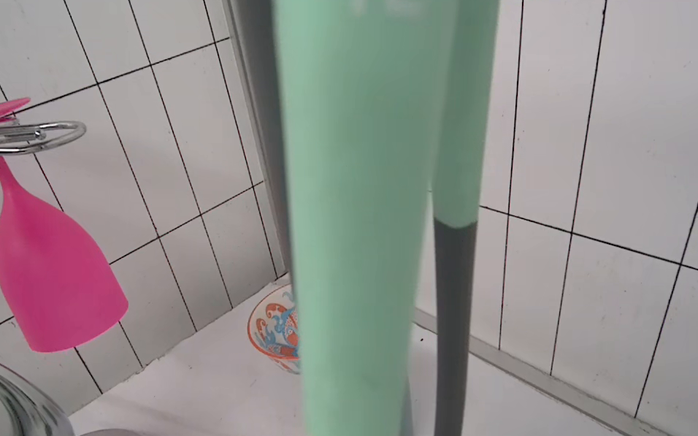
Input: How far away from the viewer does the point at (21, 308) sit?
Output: 37 cm.
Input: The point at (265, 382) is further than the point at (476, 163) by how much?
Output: 41 cm.
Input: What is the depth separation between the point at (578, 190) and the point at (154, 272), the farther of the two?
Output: 21 cm.
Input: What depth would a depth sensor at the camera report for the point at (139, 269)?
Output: 58 cm.
